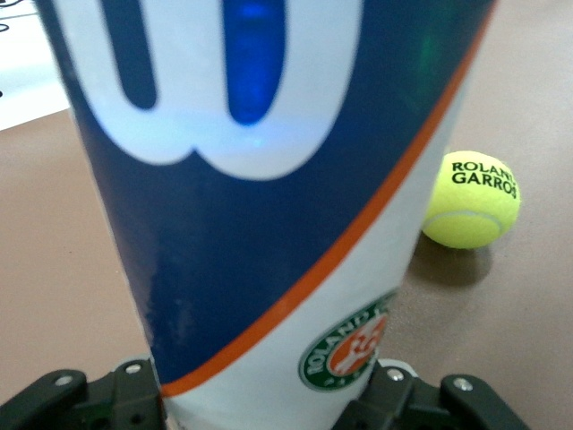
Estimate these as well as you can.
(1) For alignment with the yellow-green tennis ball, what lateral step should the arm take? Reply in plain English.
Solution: From here, 0.125 metres right.
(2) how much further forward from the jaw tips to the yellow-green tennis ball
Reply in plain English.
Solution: 0.054 metres forward.
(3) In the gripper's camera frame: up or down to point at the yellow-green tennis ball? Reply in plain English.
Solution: Up.
